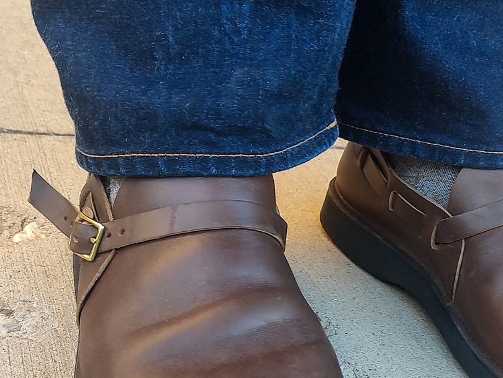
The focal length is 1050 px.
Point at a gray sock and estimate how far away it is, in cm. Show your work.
Location: (426, 176)
Opposite edges: (384, 154), (452, 188)
Size in the image = √((452 − 384)² + (188 − 154)²) = 76 px
Real size ≈ 4.2 cm
Depth = focal length × real size ÷ size in the image = 1050 × 4.2 ÷ 76 = 58.0 cm
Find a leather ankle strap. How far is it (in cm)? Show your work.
Location: (150, 222)
Opposite edges: (30, 202), (286, 224)
Size in the image = √((286 − 30)² + (224 − 202)²) = 257 px
Real size ≈ 11.7 cm
Depth = focal length × real size ÷ size in the image = 1050 × 11.7 ÷ 257 = 47.8 cm
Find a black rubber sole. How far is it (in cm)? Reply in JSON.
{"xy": [475, 365], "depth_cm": 55.0}
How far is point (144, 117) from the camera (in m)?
0.455
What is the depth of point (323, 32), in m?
0.464
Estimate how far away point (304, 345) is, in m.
0.466
